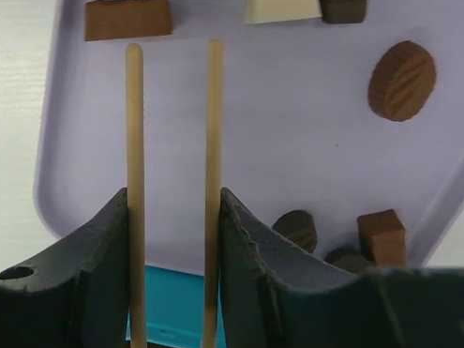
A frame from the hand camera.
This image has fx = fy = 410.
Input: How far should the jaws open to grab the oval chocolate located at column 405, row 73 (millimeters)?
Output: Roughly 26 mm
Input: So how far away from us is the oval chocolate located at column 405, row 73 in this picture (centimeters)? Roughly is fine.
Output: Roughly 18 cm
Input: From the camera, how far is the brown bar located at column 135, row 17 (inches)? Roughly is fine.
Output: Roughly 6 in
